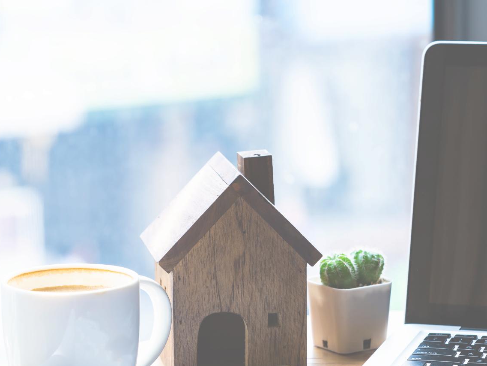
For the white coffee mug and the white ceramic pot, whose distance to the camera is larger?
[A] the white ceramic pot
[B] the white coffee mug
[A] the white ceramic pot
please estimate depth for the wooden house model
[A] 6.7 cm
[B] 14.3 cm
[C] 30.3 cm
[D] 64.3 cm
[D] 64.3 cm
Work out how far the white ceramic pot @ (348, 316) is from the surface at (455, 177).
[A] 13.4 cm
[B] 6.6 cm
[A] 13.4 cm
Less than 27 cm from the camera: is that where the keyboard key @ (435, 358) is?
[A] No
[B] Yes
[A] No
